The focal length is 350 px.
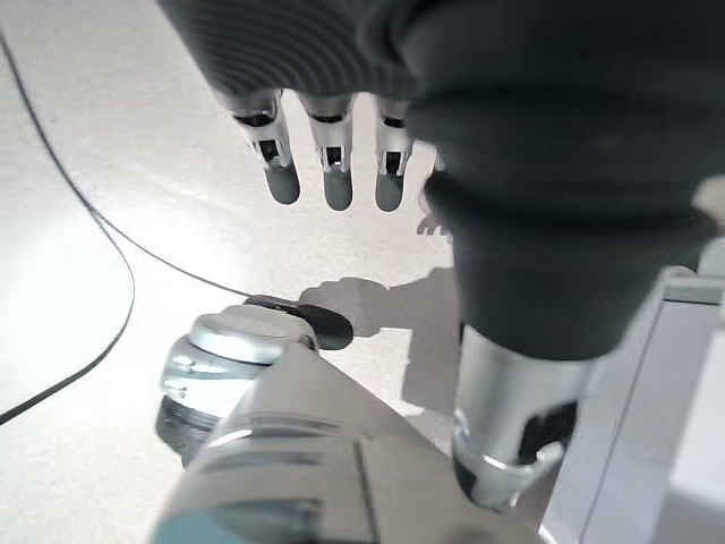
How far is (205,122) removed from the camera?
1.929 ft

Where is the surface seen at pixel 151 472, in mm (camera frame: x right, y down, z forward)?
(-337, 281, 572)

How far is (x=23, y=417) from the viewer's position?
21.22 inches

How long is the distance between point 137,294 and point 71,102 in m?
0.321

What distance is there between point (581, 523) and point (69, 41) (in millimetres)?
1093

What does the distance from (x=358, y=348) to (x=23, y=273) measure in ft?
1.792

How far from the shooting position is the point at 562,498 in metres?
0.561

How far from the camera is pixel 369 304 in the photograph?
0.643 metres

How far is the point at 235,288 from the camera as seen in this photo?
596 mm

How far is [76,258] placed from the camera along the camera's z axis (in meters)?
0.550

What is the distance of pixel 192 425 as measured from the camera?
0.716 feet

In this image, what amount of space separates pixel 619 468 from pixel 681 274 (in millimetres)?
300

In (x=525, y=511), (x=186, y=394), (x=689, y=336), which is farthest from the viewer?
(x=525, y=511)

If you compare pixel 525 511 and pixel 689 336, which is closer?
pixel 689 336

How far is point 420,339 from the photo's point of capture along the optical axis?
2.164 ft

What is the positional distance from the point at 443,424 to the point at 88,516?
0.618 meters

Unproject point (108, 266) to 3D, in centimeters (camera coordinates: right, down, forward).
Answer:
(-39.8, -5.5, 55.7)

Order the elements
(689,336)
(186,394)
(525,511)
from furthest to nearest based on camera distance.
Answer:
(525,511) > (689,336) > (186,394)

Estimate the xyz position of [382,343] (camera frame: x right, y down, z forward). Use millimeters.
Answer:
(49, 81, 648)

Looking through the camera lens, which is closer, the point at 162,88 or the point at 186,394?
the point at 186,394

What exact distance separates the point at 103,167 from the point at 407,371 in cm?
62.1

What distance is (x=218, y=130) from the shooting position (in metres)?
0.592
